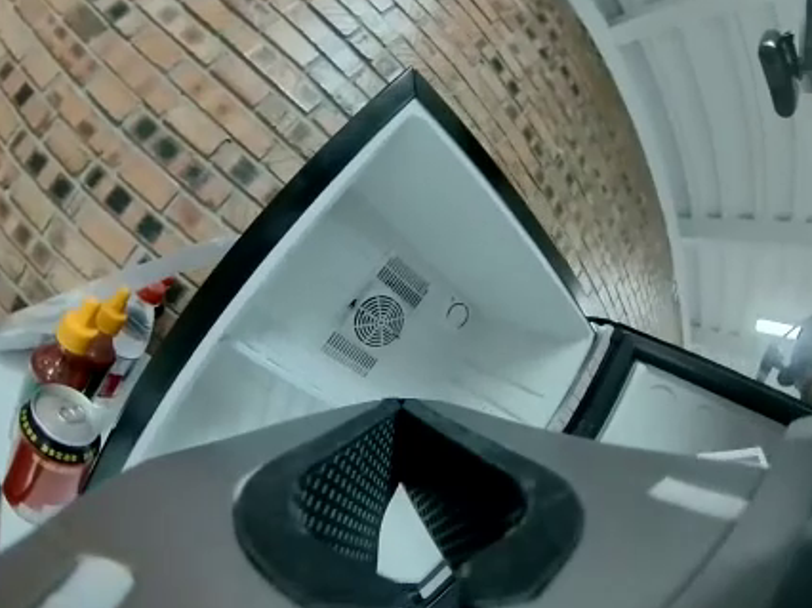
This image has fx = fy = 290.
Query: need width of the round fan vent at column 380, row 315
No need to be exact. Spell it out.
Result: Seventy-five millimetres
